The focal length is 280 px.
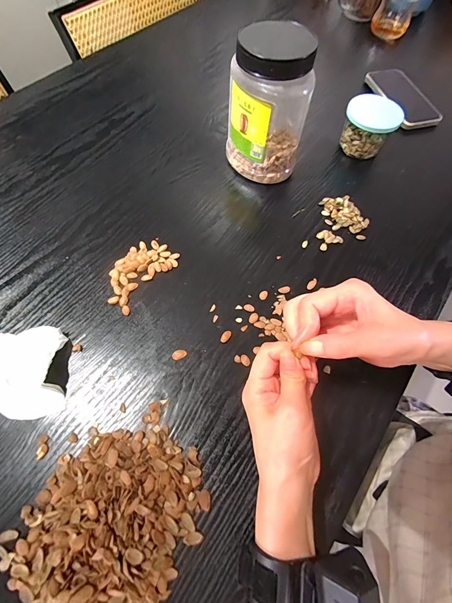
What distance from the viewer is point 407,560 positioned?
0.731ft

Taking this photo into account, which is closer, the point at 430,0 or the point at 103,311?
the point at 103,311

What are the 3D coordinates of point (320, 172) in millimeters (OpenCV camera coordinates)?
(151, -206, 453)

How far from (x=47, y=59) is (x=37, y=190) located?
73.50 inches

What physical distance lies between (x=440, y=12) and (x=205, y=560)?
119.4 cm

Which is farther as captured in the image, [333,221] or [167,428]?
[333,221]

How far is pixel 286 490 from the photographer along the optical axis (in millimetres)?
209

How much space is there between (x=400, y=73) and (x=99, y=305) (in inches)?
27.58

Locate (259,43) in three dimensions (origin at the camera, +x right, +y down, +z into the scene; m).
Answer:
(0.037, -0.284, 0.312)

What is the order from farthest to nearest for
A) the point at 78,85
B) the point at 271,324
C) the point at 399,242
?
1. the point at 78,85
2. the point at 399,242
3. the point at 271,324

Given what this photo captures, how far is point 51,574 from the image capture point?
0.753 ft

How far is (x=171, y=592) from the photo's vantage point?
0.24 meters

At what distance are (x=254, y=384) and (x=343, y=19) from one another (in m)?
0.93

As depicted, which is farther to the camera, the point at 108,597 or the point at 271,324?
the point at 271,324

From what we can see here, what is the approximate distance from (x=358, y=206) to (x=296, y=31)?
0.741 feet

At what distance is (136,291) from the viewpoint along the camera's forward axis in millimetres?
353

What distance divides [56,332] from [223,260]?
214 millimetres

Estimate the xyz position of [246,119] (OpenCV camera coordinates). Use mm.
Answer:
(27, -240, 373)

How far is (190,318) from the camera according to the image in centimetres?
34.2

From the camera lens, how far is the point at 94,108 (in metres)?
0.50

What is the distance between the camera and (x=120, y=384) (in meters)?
0.31

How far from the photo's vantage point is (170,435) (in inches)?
11.23

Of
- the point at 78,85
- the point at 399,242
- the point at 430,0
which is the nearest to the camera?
the point at 399,242
